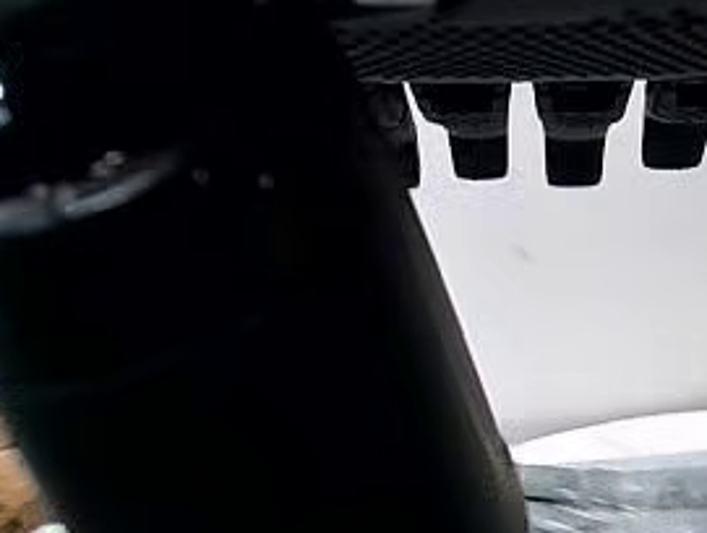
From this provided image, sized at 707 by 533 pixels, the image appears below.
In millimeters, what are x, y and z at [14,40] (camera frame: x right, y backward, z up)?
(-22, -61, 15)

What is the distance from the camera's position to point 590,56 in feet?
0.26

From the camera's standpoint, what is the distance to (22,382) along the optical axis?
6.0 cm

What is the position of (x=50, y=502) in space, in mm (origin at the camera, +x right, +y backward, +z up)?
(-22, -65, -18)

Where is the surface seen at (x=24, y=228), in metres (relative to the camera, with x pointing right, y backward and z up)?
(-0.021, -0.057, 0.002)

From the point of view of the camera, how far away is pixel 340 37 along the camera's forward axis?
6.9 centimetres

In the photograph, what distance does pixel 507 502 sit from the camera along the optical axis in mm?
72

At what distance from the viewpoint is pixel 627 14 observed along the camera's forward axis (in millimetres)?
66

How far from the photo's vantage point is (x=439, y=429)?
64mm

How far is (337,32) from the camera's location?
6.7 centimetres

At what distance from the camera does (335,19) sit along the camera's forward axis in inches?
2.57

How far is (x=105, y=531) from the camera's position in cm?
6.3
